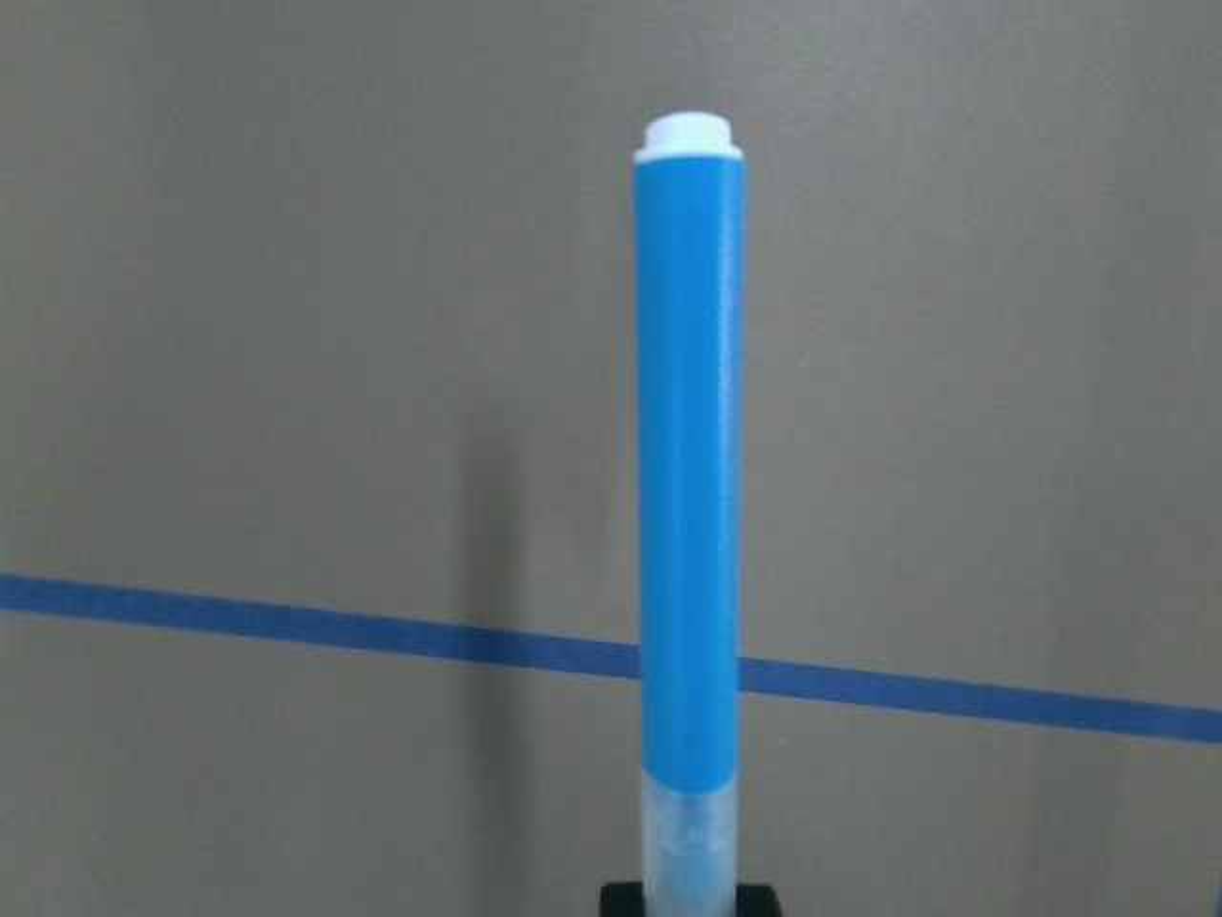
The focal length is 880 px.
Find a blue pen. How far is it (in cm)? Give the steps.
Location: (690, 170)
Edge pixels: (642, 514), (737, 514)
Size in pixels = 737 - 642 = 95 px
Actual size: about 1.3 cm
Distance from the camera = focal length * actual size / size in pixels = 880 * 1.3 / 95 = 12.0 cm
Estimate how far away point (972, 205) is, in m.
0.244
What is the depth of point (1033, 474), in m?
0.252
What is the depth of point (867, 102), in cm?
24.0
